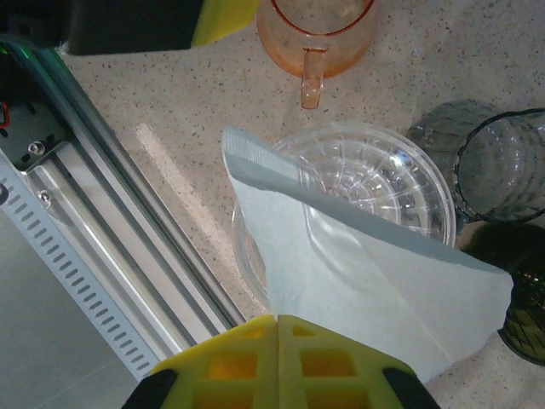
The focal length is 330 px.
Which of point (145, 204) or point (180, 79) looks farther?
point (145, 204)

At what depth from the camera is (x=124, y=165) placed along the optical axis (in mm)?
339

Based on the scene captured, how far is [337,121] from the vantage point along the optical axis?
0.315 metres

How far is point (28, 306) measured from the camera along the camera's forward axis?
38.1 cm

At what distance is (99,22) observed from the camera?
8.9cm

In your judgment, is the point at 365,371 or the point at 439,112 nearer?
the point at 365,371

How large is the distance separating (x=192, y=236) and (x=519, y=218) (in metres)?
0.282

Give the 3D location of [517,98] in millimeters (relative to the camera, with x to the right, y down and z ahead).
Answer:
(221, -99, 300)

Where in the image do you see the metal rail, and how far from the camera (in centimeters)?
(94,213), 35.2 centimeters

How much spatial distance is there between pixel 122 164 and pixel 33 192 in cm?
10.4

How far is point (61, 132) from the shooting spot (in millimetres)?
328

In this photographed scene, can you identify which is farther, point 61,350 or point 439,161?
point 61,350

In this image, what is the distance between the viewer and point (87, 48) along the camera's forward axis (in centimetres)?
9.3

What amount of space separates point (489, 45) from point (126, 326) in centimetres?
46.1

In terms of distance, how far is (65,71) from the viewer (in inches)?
12.84

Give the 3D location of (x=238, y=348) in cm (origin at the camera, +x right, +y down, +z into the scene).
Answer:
(-0.7, 3.0, 7.1)

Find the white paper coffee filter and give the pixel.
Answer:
(358, 273)

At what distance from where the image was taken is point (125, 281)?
36.2cm

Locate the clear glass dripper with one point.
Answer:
[366,179]

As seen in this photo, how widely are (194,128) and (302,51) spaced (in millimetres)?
125
